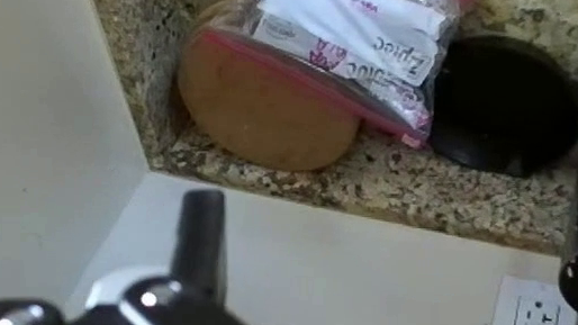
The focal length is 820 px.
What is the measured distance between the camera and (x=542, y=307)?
701 millimetres

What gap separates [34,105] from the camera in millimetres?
669

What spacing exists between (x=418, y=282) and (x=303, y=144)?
6.57 inches

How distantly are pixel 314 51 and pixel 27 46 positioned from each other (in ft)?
0.748

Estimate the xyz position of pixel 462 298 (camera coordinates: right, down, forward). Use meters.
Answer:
(0.153, 0.120, 0.728)

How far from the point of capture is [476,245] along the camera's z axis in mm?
762

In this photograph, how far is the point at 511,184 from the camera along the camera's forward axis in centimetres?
78.3

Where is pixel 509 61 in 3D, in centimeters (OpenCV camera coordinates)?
(18.9, -8.7, 71.0)

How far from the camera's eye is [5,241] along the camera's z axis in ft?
2.193

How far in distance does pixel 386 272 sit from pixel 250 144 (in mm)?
182

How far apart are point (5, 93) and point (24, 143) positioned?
0.164 feet

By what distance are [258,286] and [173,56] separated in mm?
249

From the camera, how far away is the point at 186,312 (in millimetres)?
115

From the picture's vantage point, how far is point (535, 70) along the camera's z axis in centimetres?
70.7

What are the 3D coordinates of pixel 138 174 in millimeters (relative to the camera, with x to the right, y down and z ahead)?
(-157, 13, 861)

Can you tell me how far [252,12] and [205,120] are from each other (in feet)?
0.568

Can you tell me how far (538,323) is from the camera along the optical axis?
69.3cm

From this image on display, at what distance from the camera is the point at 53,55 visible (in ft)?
2.238
